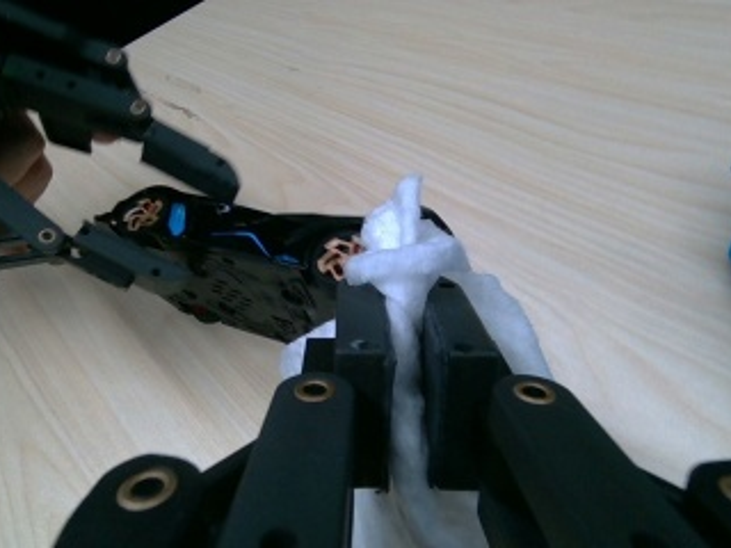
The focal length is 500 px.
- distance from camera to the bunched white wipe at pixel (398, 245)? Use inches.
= 4.1
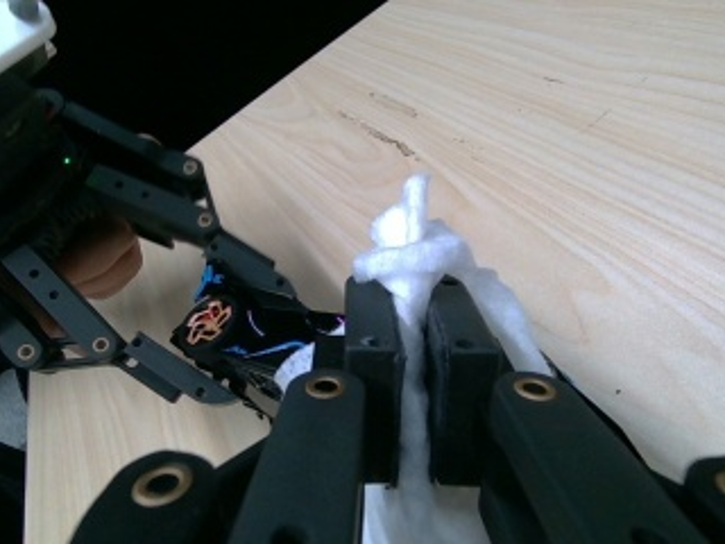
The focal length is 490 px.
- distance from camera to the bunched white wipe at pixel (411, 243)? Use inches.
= 4.0
